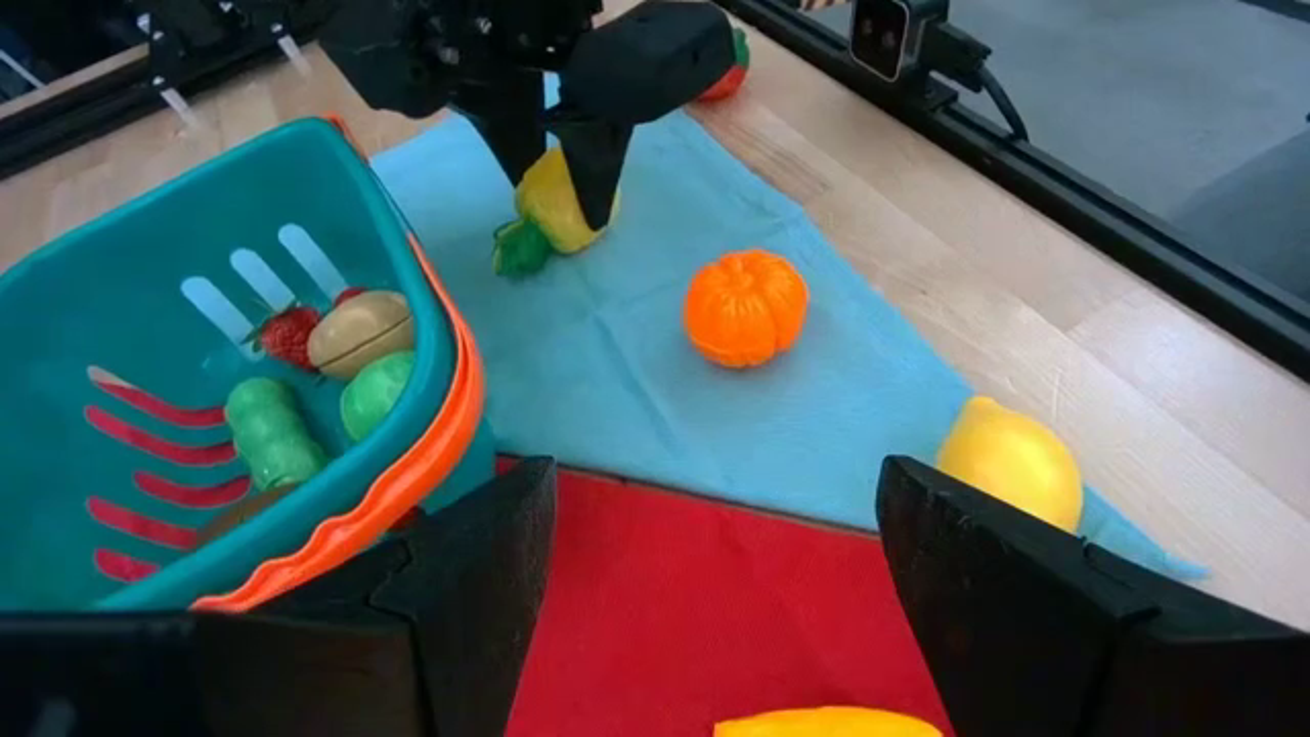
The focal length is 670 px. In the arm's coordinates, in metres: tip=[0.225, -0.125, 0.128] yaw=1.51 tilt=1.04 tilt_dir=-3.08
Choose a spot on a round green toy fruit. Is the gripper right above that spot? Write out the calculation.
Round green toy fruit: at (371, 396)
Where the gripper would land: (779, 694)
Gap right in the picture ~ -0.146 m
Gap up in the picture ~ 0.106 m
Picture right, in the arm's axes = (cos(yaw), sin(yaw)) = (cos(1.51), sin(1.51)) = (0.061, 0.998)
Picture up, in the arm's axes = (-sin(yaw), cos(yaw)) = (-0.998, 0.061)
Move = gap right * picture right + gap up * picture up = -0.146 * (0.061, 0.998) + 0.106 * (-0.998, 0.061) = (-0.115, -0.139) m
Target = tip + move = (0.225, -0.125) + (-0.115, -0.139) = (0.110, -0.264) m
Distance to move = sqrt((-0.115)**2 + (-0.139)**2) = 0.180 m
Lined up (within 0.02 m)? 0.180 >= 0.02, so no
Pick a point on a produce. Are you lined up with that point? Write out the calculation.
Produce: at (1003, 453)
Where the gripper would land: (779, 694)
Gap right in the picture ~ 0.081 m
Gap up in the picture ~ 0.060 m
Picture right, in the arm's axes = (cos(yaw), sin(yaw)) = (cos(1.51), sin(1.51)) = (0.061, 0.998)
Picture up, in the arm's axes = (-sin(yaw), cos(yaw)) = (-0.998, 0.061)
Move = gap right * picture right + gap up * picture up = 0.081 * (0.061, 0.998) + 0.060 * (-0.998, 0.061) = (-0.055, 0.084) m
Target = tip + move = (0.225, -0.125) + (-0.055, 0.084) = (0.170, -0.041) m
Distance to move = sqrt((-0.055)**2 + 0.084**2) = 0.100 m
Lined up (within 0.02 m)? 0.100 >= 0.02, so no
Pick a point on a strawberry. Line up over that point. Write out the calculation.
Strawberry: at (283, 330)
Where the gripper would land: (779, 694)
Gap right in the picture ~ -0.227 m
Gap up in the picture ~ 0.173 m
Picture right, in the arm's axes = (cos(yaw), sin(yaw)) = (cos(1.51), sin(1.51)) = (0.061, 0.998)
Picture up, in the arm's axes = (-sin(yaw), cos(yaw)) = (-0.998, 0.061)
Move = gap right * picture right + gap up * picture up = -0.227 * (0.061, 0.998) + 0.173 * (-0.998, 0.061) = (-0.187, -0.216) m
Target = tip + move = (0.225, -0.125) + (-0.187, -0.216) = (0.038, -0.341) m
Distance to move = sqrt((-0.187)**2 + (-0.216)**2) = 0.286 m
Already lined up (within 0.02 m)? 0.286 >= 0.02, so no
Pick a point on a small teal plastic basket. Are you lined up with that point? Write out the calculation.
Small teal plastic basket: at (138, 299)
Where the gripper would land: (779, 694)
Gap right in the picture ~ -0.286 m
Gap up in the picture ~ 0.177 m
Picture right, in the arm's axes = (cos(yaw), sin(yaw)) = (cos(1.51), sin(1.51)) = (0.061, 0.998)
Picture up, in the arm's axes = (-sin(yaw), cos(yaw)) = (-0.998, 0.061)
Move = gap right * picture right + gap up * picture up = -0.286 * (0.061, 0.998) + 0.177 * (-0.998, 0.061) = (-0.194, -0.275) m
Target = tip + move = (0.225, -0.125) + (-0.194, -0.275) = (0.031, -0.400) m
Distance to move = sqrt((-0.194)**2 + (-0.275)**2) = 0.337 m
Lined up (within 0.02 m)? 0.337 >= 0.02, so no
